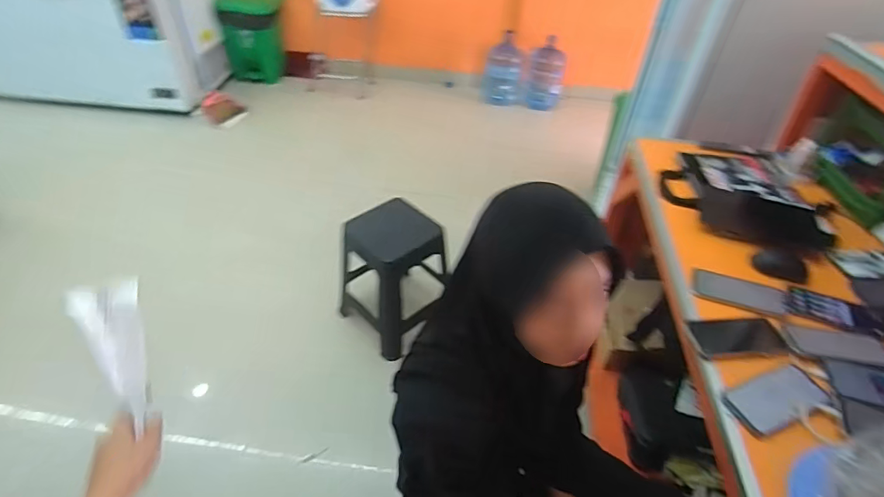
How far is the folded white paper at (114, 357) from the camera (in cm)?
53.0
